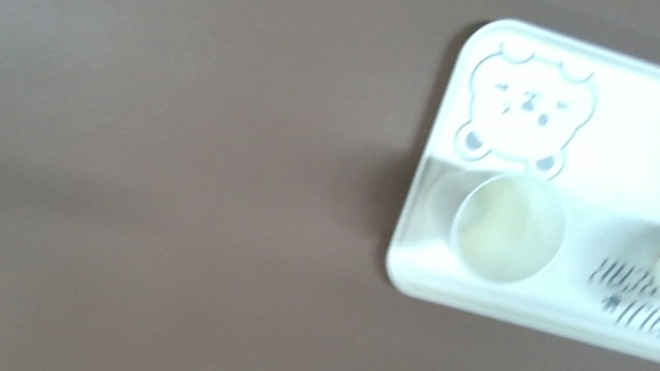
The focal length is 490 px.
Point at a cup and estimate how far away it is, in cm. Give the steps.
Pixel: (502, 221)
Endpoints: (499, 174), (499, 282)
Apparent span = 282 − 174 = 108 px
Physical span ≈ 8.9 cm
Distance = focal length × physical span ÷ apparent span = 490 × 8.9 ÷ 108 = 40.4 cm
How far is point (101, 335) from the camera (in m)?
0.42
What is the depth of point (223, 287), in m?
0.41
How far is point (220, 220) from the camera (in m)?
0.40
